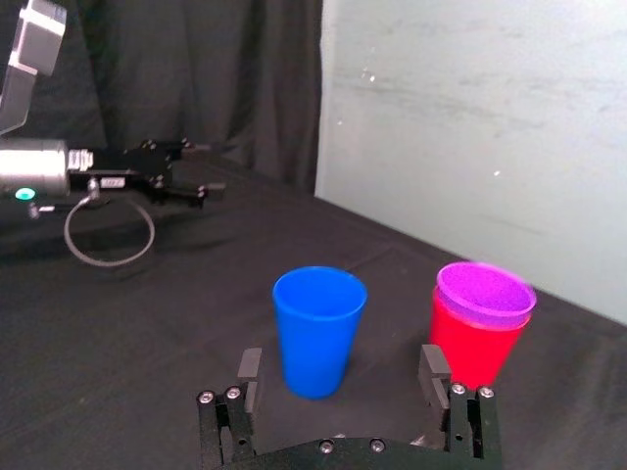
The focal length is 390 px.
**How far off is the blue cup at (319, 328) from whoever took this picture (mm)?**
244 millimeters

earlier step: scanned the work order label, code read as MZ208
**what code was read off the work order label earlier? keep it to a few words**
MZ208

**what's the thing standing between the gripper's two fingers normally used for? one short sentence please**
it's normally used for holding drinks.

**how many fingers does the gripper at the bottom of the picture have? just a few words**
two fingers

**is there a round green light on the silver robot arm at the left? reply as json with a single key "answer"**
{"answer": "yes"}

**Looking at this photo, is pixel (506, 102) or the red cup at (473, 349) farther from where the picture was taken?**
pixel (506, 102)

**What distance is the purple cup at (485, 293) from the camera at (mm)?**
297 millimeters

